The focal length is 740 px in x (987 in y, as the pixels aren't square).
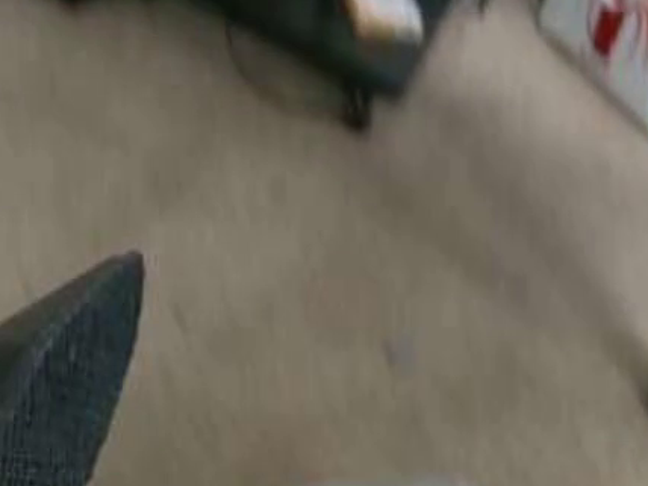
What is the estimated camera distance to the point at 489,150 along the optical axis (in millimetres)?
1030

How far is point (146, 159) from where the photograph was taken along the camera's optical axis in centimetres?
82.2

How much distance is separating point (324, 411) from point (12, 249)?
1.008ft

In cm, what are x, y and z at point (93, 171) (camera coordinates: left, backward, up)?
(23.9, -79.0, 5.5)

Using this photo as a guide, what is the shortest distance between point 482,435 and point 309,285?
0.209 m

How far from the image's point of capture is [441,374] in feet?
2.425

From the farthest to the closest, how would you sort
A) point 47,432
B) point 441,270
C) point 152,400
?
point 441,270, point 152,400, point 47,432

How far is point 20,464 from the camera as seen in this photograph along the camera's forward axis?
0.277 feet

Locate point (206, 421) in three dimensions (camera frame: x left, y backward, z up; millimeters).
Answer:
(97, -635, -114)

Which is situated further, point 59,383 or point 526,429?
point 526,429

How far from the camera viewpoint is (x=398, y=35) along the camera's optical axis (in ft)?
3.214

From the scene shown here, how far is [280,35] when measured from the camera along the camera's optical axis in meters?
0.940

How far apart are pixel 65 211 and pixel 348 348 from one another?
11.64 inches

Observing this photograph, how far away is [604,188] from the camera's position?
1.060 m

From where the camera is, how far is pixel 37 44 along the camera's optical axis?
89.4cm

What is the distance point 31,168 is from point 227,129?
22.7 cm

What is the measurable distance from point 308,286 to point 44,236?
0.255 meters

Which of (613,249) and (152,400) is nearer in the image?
(152,400)

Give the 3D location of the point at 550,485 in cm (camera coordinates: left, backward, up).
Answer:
(-21.3, -67.6, -17.0)

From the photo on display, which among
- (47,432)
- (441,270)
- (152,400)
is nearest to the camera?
(47,432)

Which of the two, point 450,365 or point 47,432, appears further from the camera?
point 450,365

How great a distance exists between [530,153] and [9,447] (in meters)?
1.041

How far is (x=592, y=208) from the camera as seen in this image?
1015 millimetres
